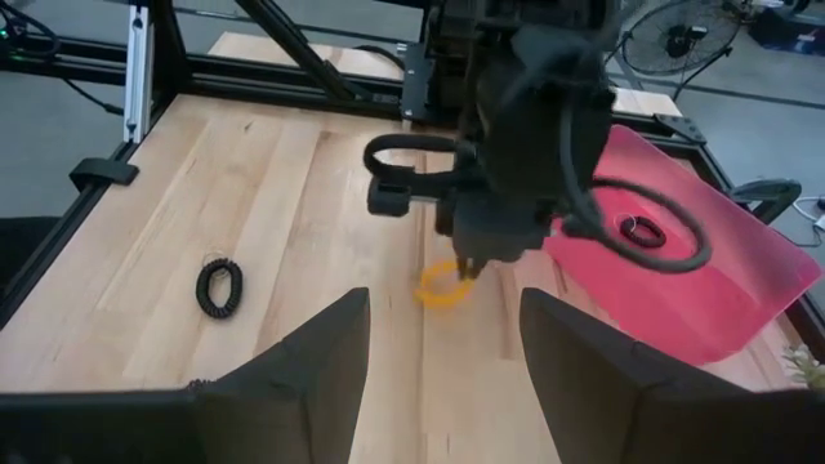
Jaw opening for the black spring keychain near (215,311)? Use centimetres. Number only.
3.8
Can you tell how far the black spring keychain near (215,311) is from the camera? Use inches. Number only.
13.8
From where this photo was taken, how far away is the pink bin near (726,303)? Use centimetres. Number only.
44.0
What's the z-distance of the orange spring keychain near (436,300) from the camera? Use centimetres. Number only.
39.2
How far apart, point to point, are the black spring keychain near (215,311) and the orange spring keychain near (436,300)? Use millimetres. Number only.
193
